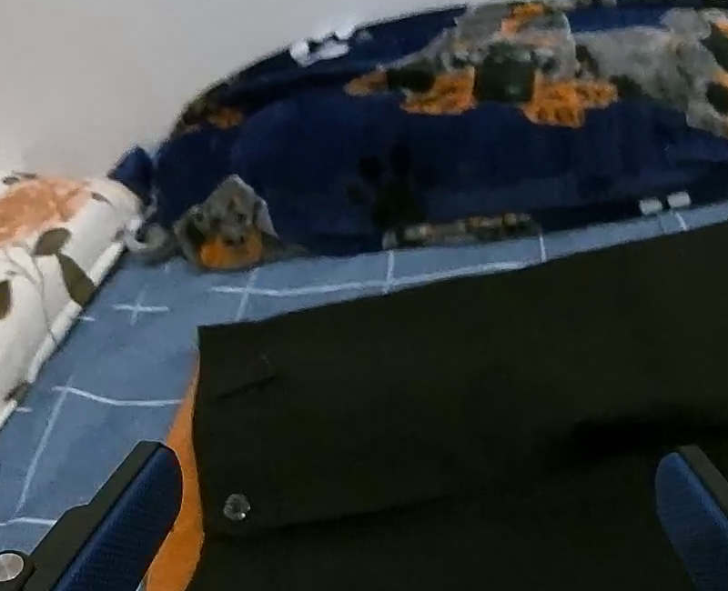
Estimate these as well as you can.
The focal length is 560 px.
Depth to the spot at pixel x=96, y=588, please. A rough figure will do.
0.08 metres
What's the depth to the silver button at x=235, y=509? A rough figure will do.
0.28 metres
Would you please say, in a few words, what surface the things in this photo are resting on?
A bed with a blue sheet
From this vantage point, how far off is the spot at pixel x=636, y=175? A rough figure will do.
0.40 metres
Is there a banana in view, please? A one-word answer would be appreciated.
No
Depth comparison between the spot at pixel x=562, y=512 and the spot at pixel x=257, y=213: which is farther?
the spot at pixel x=257, y=213
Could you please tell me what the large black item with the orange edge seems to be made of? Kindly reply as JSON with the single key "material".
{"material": "fabric"}
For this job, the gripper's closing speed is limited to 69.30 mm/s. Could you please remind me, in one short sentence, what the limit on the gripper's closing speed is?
The gripper's closing speed is limited to 69.30 mm/s.
